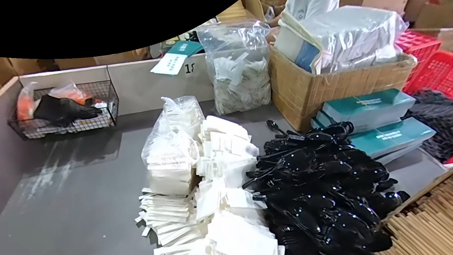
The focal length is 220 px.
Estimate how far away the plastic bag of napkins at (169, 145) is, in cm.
62.3
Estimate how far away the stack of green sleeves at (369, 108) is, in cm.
73.9
